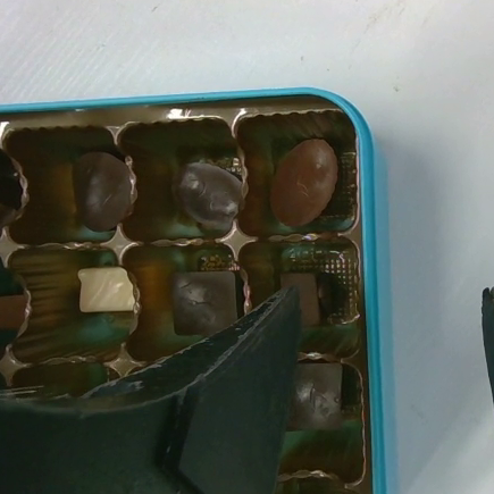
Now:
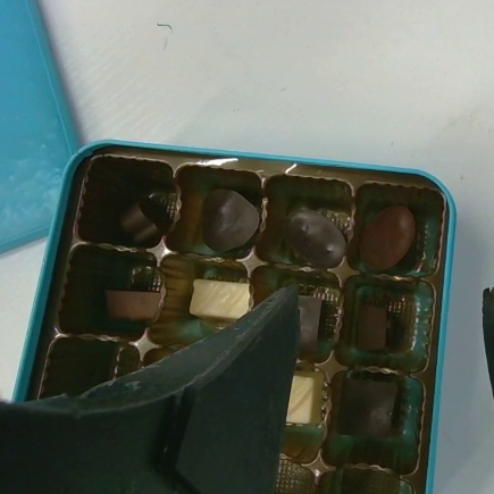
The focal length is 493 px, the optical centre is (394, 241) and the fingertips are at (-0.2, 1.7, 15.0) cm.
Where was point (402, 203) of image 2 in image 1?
[315, 135]
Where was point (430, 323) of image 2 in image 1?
[358, 287]
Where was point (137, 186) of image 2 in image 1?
out of view
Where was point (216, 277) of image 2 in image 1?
[111, 263]
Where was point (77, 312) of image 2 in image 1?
out of view
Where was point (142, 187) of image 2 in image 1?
out of view
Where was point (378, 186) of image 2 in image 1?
[268, 118]
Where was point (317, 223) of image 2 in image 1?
[213, 178]
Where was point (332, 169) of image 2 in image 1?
[201, 105]
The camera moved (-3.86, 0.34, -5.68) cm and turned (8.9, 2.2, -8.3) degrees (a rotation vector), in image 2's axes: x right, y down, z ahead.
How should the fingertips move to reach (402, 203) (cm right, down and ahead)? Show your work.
Match in image 1: (315, 135)
Lens distortion: small
Corrected for the turn = (315, 135) rotated by (-8.9, -2.2, 8.3) degrees = (308, 201)
Disparity in x = 308 − 402 = -94 px
Pixels from centre = 308 − 394 = -86 px
Depth = (focal length × move right − pixels from centre × move ahead) / disparity = (493 × (-3.86) − (-86) × (-5.68)) / (-94) = (-1902.98 − 488.48) / (-94) = -2391.46 / (-94) = 25.4 cm
Right of the camera = (x − centre x) × depth / focal length = (402 − 394) × 25.4 / 493 = 0.4 cm
Down from the camera = (y − centre y) × depth / focal length = (203 − 241) × 25.4 / 493 = -2.0 cm
Offset = (right, down, depth) − fingertips = (0.4, -2.0, 25.4) − (-0.2, 1.7, 15.0) = (0.6, -3.7, 10.4) cm
Would the fingertips close on that exact spot? no
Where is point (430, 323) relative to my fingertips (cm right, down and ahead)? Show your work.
Match in image 1: (358, 287)
Lens distortion: small
Corrected for the turn = (358, 287) rotated by (-8.9, -2.2, 8.3) degrees = (326, 359)
Disparity in x = 326 − 430 = -104 px
Pixels from centre = 326 − 394 = -68 px
Depth = (focal length × move right − pixels from centre × move ahead) / disparity = (493 × (-3.86) − (-68) × (-5.68)) / (-104) = (-1902.98 − 386.24) / (-104) = -2289.22 / (-104) = 22.0 cm
Right of the camera = (x − centre x) × depth / focal length = (430 − 394) × 22.0 / 493 = 1.6 cm
Down from the camera = (y − centre y) × depth / focal length = (323 − 241) × 22.0 / 493 = 3.7 cm
Offset = (right, down, depth) − fingertips = (1.6, 3.7, 22.0) − (-0.2, 1.7, 15.0) = (1.8, 2.0, 7.0) cm
Would the fingertips close on that exact spot? no
